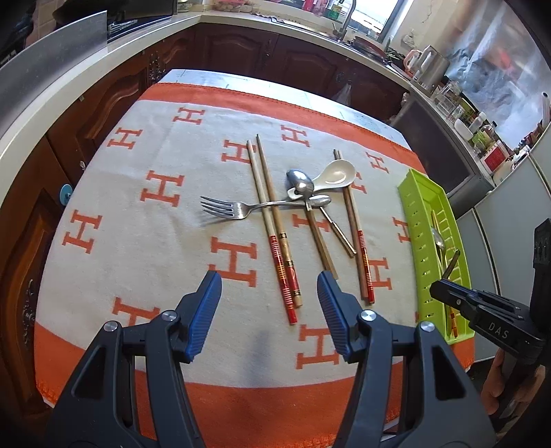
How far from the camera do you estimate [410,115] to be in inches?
32.39

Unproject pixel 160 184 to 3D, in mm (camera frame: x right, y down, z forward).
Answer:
(-124, -36, 215)

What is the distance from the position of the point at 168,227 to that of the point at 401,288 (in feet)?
0.951

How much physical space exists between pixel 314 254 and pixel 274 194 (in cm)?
8.3

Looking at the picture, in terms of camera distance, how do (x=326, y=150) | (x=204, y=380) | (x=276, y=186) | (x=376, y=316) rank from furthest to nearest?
1. (x=326, y=150)
2. (x=276, y=186)
3. (x=204, y=380)
4. (x=376, y=316)

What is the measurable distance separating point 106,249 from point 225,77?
0.426 m

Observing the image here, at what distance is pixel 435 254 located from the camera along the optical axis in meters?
0.218

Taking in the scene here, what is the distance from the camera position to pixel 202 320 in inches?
3.31

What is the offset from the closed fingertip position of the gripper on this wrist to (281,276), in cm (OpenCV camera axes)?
(1.1, 2.3, 6.6)

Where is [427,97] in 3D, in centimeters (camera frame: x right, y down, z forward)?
(88.8, -67.0, 80.3)

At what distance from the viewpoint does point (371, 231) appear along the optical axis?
265mm

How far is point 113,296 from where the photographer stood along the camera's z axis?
0.141 metres

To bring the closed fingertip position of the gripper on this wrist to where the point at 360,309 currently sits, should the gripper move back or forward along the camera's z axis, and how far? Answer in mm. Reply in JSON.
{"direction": "back", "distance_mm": 50}

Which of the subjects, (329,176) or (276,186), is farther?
(329,176)

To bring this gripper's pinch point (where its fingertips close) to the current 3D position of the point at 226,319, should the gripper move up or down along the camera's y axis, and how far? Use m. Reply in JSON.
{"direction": "down", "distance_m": 0.055}

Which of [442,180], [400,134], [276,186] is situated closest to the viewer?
[276,186]

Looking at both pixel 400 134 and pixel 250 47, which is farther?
pixel 250 47

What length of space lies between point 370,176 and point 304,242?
0.639 ft

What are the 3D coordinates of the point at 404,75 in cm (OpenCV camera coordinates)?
(82.4, -86.5, 89.0)

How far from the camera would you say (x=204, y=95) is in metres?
0.328

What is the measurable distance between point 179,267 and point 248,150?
178mm

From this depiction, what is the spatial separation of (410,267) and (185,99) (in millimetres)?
455

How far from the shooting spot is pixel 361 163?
341mm

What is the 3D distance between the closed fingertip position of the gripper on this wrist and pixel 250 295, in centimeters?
6.6

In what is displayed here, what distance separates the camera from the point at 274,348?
0.161m

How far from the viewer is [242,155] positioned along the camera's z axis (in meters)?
0.271

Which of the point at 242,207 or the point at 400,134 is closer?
the point at 242,207
